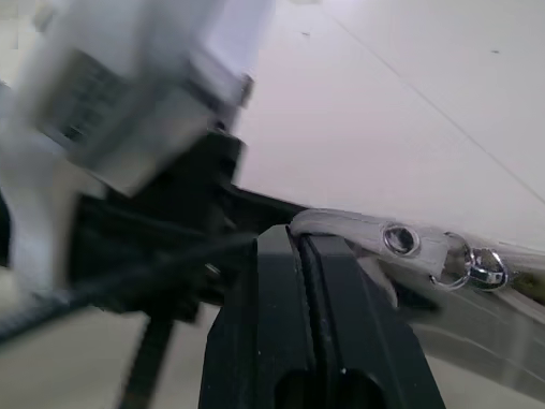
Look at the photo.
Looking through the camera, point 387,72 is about 413 millimetres away.
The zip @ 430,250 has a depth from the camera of 98 millimetres.
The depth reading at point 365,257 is 96 millimetres.
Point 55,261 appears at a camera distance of 105 millimetres.
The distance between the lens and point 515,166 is 326 millimetres.
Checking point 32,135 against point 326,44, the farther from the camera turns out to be point 326,44.
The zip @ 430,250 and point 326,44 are 389 millimetres apart.
